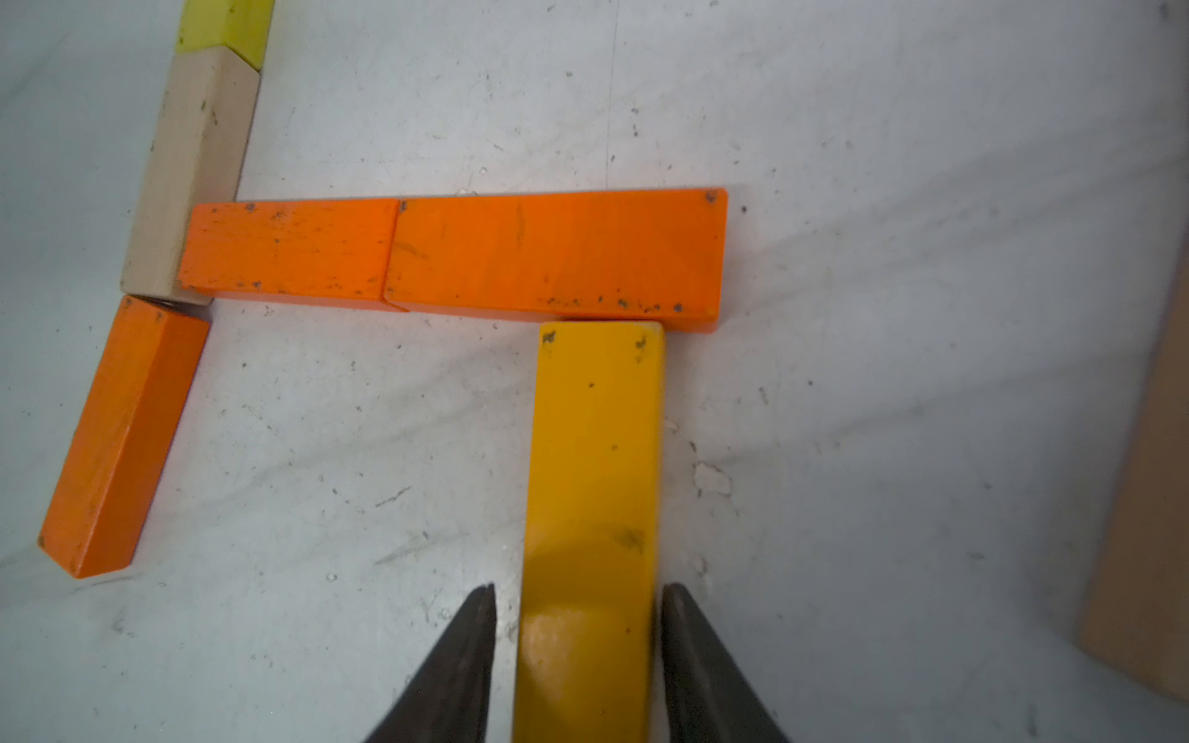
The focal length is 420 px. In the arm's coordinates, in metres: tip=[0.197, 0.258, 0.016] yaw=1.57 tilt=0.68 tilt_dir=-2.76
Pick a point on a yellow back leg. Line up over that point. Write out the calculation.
Yellow back leg: pixel (595, 451)
Going straight down, the gripper lands at: (580, 608)
Gap right in the image ≈ 0.007 m
Gap up in the image ≈ 0.033 m
Image right, in the arm's axes = (cos(yaw), sin(yaw)) = (cos(1.57), sin(1.57)) = (0.001, 1.000)
Image up, in the arm's axes = (-sin(yaw), cos(yaw)) = (-1.000, 0.001)
Move = gap right × image right + gap up × image up = 0.007 × (0.001, 1.000) + 0.033 × (-1.000, 0.001) = (-0.033, 0.007) m
New position = tip + move = (0.197, 0.258) + (-0.033, 0.007) = (0.164, 0.265) m
Distance to move = √((-0.033)² + 0.007²) = 0.034 m
Lined up to begin with (within 0.02 m)? 0.034 ≥ 0.02, so no
